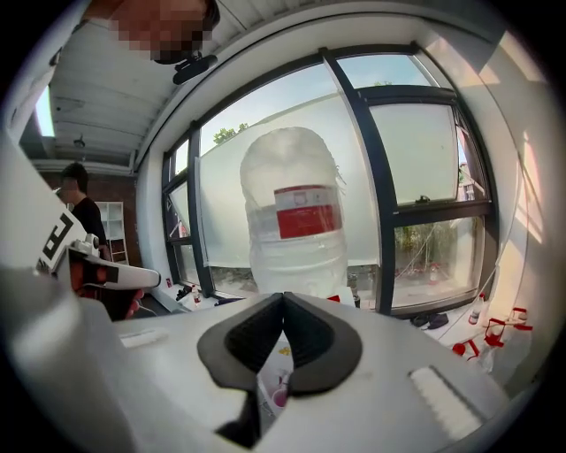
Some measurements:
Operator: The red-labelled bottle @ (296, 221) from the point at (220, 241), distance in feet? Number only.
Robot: 4.0
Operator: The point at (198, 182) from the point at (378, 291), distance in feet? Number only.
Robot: 6.3
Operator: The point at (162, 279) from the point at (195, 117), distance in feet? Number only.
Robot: 7.6
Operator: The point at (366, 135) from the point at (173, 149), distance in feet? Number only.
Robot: 8.5
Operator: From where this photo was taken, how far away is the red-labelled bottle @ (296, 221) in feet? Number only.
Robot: 0.8
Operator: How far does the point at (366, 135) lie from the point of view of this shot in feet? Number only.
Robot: 2.0
